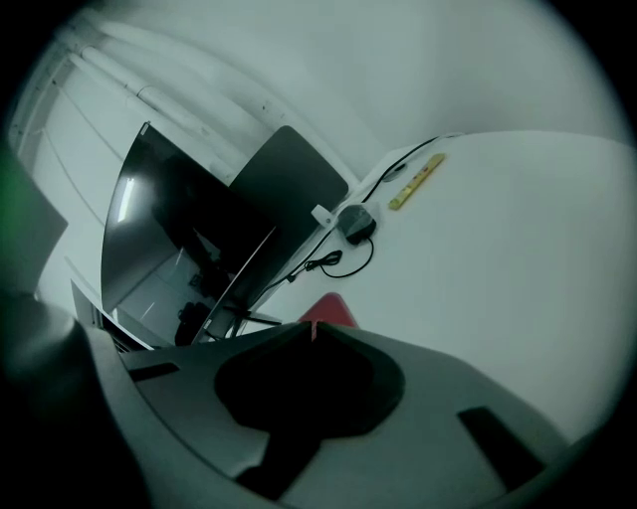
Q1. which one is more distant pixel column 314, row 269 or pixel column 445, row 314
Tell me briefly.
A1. Pixel column 314, row 269 is further away.

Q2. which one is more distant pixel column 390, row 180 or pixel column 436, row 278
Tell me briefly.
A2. Pixel column 390, row 180 is further away.

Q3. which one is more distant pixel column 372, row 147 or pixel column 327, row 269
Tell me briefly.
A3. Pixel column 372, row 147 is further away.

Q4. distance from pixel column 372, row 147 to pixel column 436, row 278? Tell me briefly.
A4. The distance is about 18.8 inches.

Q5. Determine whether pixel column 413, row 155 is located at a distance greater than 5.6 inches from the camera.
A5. Yes.

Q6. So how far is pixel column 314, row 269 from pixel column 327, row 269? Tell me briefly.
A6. Around 1.8 inches.

